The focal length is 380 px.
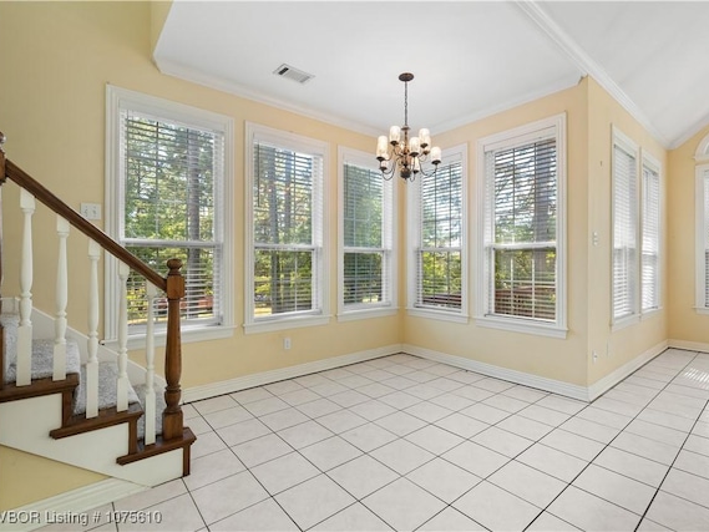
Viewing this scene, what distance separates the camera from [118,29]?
3.03 m

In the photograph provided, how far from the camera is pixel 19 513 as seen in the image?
71.5 inches

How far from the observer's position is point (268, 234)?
12.7ft

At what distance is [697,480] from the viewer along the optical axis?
206 centimetres

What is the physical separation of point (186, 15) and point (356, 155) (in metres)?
2.27

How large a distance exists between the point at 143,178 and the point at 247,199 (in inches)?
34.1

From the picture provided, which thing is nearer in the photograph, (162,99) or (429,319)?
(162,99)

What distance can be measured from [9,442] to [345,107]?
12.3ft

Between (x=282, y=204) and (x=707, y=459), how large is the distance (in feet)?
12.7

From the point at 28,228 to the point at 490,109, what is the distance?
13.2ft

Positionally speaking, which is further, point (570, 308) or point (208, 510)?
point (570, 308)

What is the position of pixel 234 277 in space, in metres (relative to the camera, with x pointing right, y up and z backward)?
(-1.13, -0.11, -3.61)

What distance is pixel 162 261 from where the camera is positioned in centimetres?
326

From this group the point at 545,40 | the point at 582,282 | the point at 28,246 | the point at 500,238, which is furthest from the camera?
the point at 500,238

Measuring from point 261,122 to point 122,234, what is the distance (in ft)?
5.44

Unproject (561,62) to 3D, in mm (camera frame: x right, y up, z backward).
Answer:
(1747, 1712, -3126)

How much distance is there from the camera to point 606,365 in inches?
142

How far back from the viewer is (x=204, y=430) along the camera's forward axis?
2.77 metres

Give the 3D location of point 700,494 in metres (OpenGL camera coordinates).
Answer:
(1.84, -1.21, -1.94)

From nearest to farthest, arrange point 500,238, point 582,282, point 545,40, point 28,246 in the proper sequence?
point 28,246, point 545,40, point 582,282, point 500,238

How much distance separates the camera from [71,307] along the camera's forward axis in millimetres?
2871

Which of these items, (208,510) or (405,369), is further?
(405,369)

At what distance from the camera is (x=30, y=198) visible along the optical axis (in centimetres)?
191
